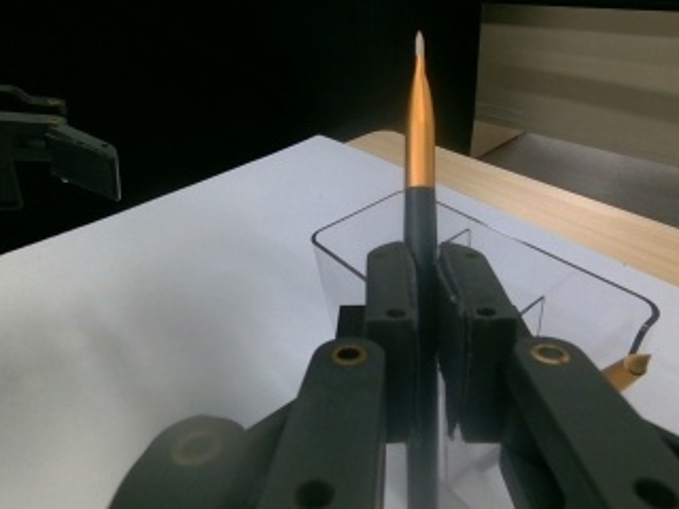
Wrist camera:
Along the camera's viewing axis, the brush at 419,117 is 9.3 cm out.
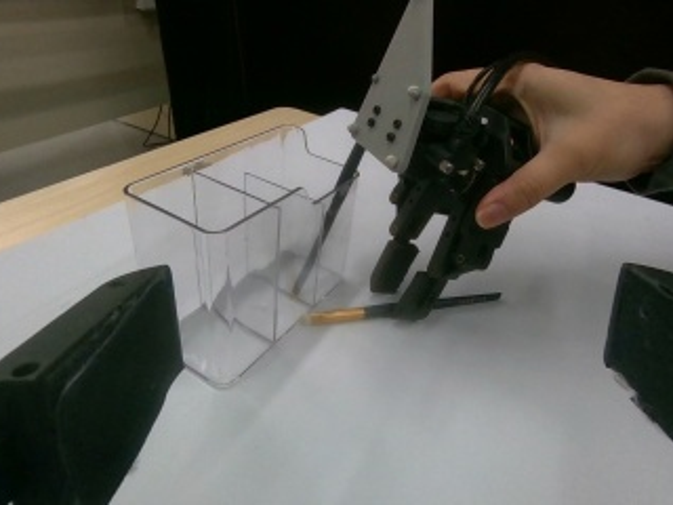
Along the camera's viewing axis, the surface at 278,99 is 132.6 cm out.
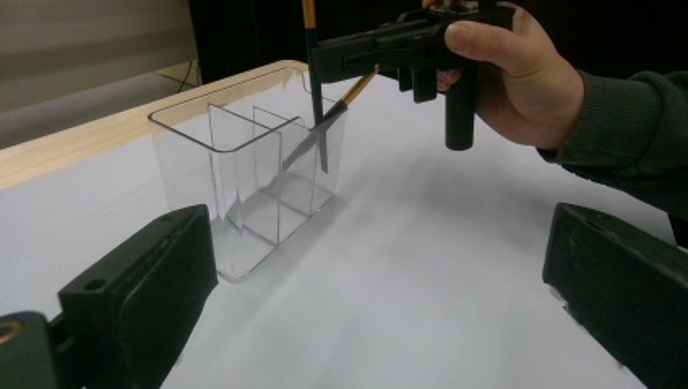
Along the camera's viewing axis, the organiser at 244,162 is 18.2 cm out.
